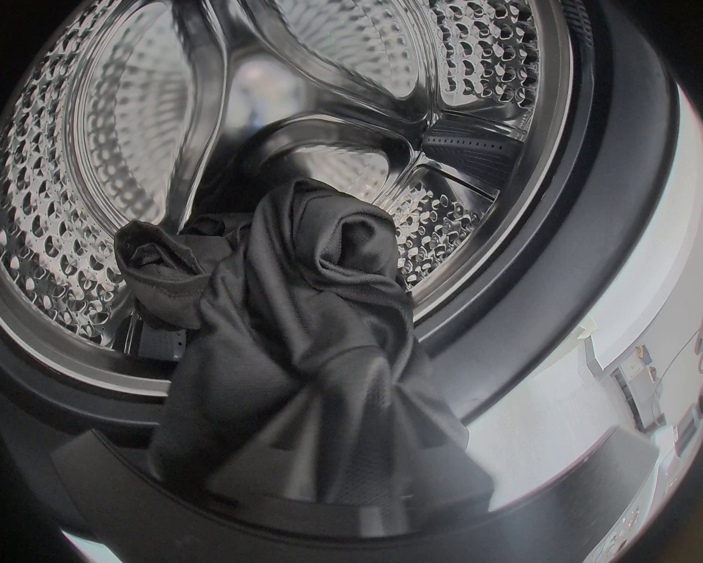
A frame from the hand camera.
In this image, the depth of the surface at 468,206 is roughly 23 centimeters.
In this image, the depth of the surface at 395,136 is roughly 25 centimeters.
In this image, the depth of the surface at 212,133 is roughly 13 centimeters.
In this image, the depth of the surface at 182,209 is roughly 17 centimeters.
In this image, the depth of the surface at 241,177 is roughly 18 centimeters.
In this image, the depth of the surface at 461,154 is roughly 20 centimeters.
